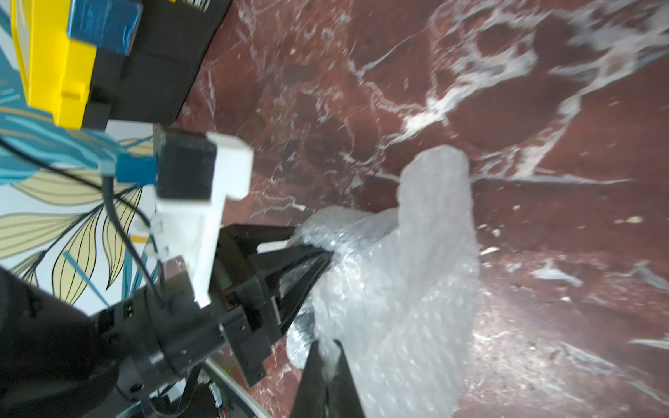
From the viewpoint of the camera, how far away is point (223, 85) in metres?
0.37

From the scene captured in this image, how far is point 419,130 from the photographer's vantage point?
0.740 ft

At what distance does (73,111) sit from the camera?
332 mm

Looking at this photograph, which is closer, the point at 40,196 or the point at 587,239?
the point at 587,239

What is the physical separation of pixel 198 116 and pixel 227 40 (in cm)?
12.2

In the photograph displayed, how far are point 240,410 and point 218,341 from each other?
0.36 meters

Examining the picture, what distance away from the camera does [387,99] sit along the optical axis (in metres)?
0.24

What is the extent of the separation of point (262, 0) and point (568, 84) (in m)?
0.32

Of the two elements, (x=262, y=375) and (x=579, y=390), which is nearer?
(x=262, y=375)

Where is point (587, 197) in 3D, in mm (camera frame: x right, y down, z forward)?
(161, -7, 173)

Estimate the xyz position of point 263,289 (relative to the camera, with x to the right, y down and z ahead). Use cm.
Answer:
(-4.5, 4.7, 16.3)

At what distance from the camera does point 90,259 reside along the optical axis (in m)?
0.53

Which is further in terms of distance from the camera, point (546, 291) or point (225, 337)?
point (546, 291)

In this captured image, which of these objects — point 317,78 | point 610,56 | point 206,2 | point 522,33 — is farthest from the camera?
point 206,2

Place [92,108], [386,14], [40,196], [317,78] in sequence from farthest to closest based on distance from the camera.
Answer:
1. [40,196]
2. [92,108]
3. [317,78]
4. [386,14]

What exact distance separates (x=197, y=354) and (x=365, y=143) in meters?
0.21

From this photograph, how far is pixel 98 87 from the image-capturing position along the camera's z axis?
330mm

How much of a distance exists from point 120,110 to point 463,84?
456 millimetres

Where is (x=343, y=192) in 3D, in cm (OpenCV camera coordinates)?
(0.9, -1.6, 27.6)

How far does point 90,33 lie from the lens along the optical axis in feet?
0.90

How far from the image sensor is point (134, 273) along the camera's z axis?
0.60 meters

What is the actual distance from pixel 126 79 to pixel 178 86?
7.1cm

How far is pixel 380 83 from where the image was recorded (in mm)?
240
